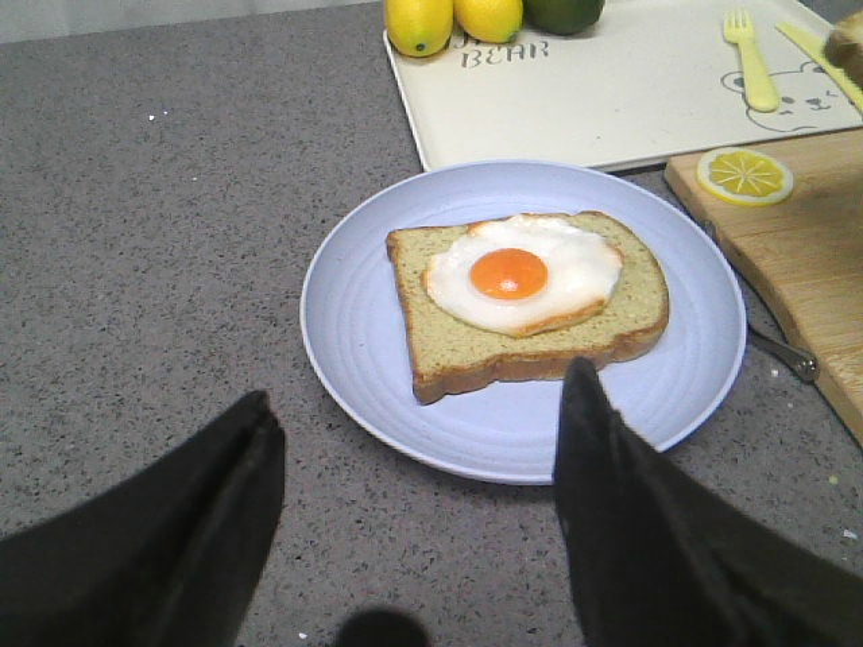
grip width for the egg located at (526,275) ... 3.6 in
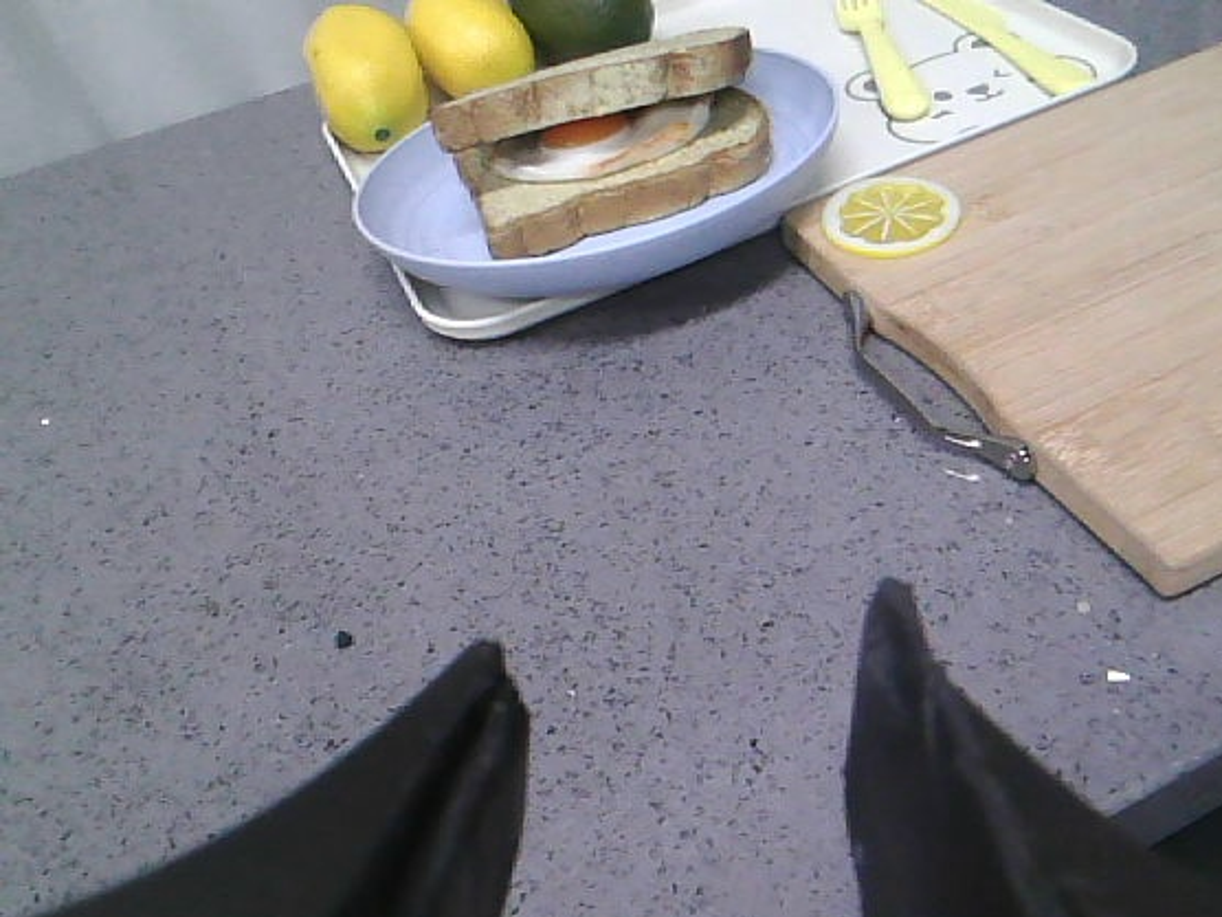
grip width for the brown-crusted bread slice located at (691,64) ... 1.0 in
